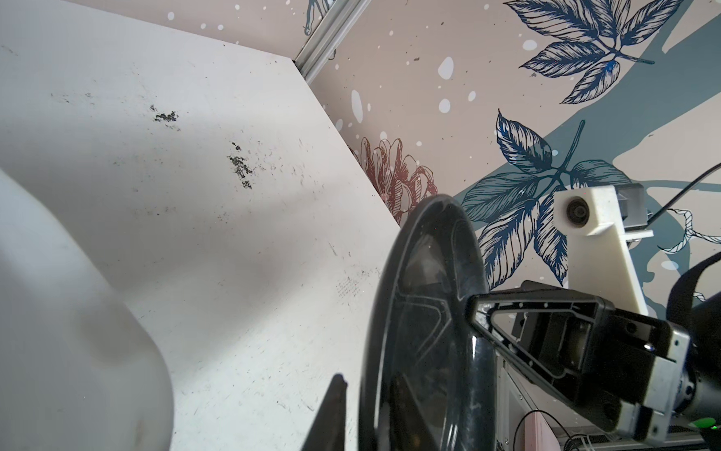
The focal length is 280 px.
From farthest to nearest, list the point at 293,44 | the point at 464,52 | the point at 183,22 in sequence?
the point at 293,44, the point at 464,52, the point at 183,22

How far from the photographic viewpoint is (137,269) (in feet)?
0.77

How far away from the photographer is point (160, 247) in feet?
0.84

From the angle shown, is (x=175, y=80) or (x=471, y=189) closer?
(x=175, y=80)

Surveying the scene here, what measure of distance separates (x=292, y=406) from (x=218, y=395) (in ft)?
0.24

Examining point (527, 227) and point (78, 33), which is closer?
point (78, 33)

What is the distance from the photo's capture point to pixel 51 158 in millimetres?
229

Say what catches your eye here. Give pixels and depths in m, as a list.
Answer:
- plate (427, 348): 0.148 m

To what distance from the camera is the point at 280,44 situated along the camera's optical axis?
57.2cm

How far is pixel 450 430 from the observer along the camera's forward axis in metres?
0.16

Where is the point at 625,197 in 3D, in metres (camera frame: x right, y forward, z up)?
(0.178, 0.182, 0.018)

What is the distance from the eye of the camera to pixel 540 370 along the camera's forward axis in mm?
174

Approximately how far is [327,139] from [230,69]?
19.0 centimetres

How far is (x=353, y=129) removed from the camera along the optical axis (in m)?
0.65

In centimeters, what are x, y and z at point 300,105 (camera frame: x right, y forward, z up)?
(-11.4, 54.2, 21.8)

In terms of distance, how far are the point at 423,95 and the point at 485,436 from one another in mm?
534

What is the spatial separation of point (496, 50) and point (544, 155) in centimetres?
18.9

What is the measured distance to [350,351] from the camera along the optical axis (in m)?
0.35
